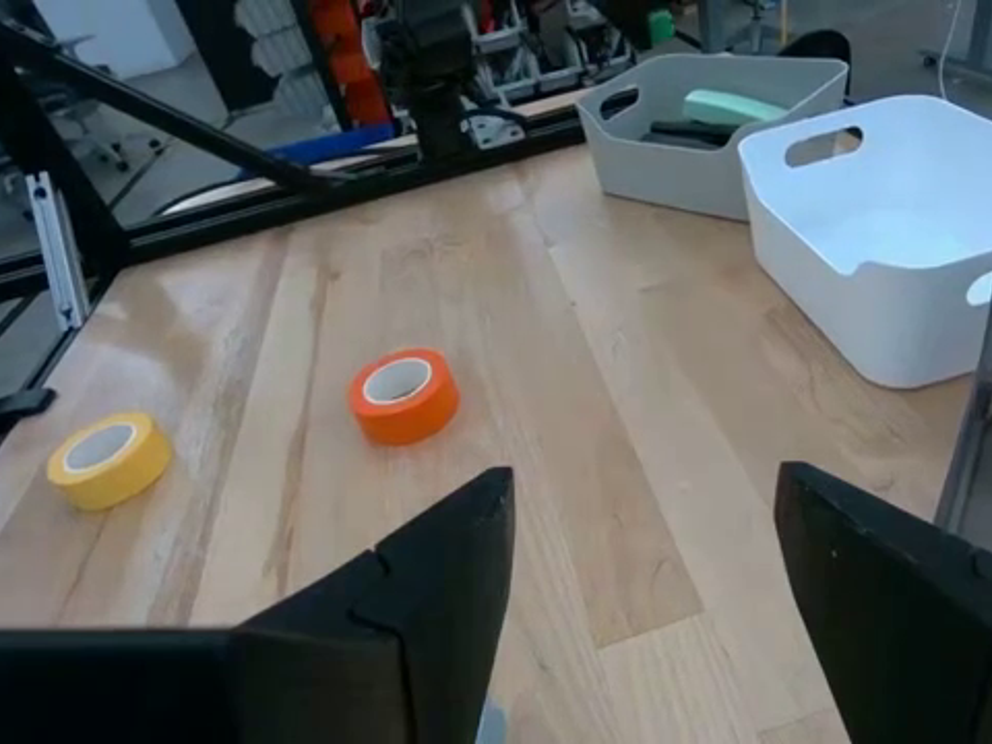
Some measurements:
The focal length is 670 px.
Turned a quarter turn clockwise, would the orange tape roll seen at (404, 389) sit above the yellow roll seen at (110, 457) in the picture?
no

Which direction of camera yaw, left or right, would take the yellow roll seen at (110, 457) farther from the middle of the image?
right

